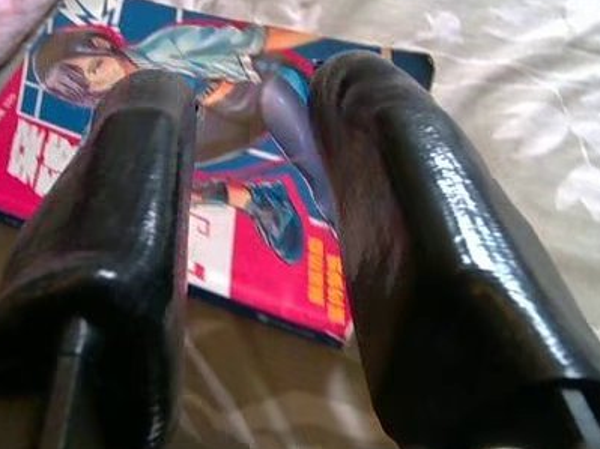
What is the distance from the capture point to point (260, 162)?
0.928 ft

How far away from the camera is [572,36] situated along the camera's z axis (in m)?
0.35

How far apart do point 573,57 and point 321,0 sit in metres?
0.15

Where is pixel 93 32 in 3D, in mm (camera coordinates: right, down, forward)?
(-116, -108, 322)

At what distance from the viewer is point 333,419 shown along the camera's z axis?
259mm

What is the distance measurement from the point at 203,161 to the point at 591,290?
0.18 meters

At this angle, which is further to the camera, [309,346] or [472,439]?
[309,346]

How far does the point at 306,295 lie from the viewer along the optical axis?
10.00 inches

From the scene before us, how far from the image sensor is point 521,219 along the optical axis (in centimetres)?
6.9

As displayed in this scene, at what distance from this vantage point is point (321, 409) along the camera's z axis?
0.26 m

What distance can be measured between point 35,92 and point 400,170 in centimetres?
28.7

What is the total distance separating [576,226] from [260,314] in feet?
0.50

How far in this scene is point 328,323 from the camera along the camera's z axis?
0.25 metres

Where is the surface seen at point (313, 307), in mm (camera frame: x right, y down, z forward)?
(5, 33, 252)

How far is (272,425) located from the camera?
0.864 ft

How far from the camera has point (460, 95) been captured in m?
0.33

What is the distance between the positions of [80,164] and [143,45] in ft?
0.89

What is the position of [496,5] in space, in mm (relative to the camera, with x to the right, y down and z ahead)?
(117, -131, 360)

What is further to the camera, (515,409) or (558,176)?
(558,176)

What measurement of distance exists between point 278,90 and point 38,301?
0.821 ft

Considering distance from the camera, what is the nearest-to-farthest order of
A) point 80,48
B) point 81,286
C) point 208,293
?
point 81,286 < point 208,293 < point 80,48

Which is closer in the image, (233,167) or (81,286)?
(81,286)

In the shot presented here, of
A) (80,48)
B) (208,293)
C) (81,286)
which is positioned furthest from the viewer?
(80,48)
